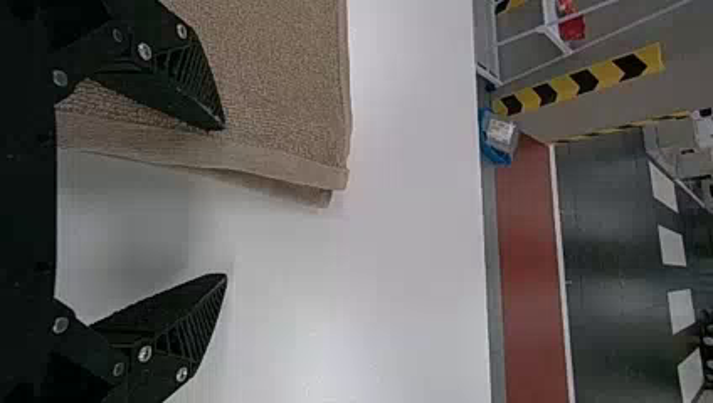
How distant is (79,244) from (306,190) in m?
0.129

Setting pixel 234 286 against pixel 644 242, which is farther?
pixel 644 242

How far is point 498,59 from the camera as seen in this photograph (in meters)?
2.127

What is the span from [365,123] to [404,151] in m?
0.049

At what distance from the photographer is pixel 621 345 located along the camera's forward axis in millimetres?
3363

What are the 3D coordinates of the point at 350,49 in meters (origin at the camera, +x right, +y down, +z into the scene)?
(-0.009, -0.125, 0.302)

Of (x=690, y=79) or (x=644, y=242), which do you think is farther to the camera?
(x=644, y=242)

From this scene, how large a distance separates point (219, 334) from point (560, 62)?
7.055 ft

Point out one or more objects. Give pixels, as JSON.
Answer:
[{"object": "towel", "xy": [278, 76]}]

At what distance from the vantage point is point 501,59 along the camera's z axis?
6.950 feet

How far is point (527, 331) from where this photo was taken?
2191 millimetres

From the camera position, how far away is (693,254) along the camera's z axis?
7.015 m

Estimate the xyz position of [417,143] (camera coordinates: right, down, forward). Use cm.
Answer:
(5.2, -5.3, 34.2)

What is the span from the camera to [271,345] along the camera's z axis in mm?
223

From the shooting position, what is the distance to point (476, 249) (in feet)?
1.252

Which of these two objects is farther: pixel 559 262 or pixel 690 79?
pixel 559 262

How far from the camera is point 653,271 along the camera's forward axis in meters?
4.639

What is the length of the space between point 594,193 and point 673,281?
136.15 inches
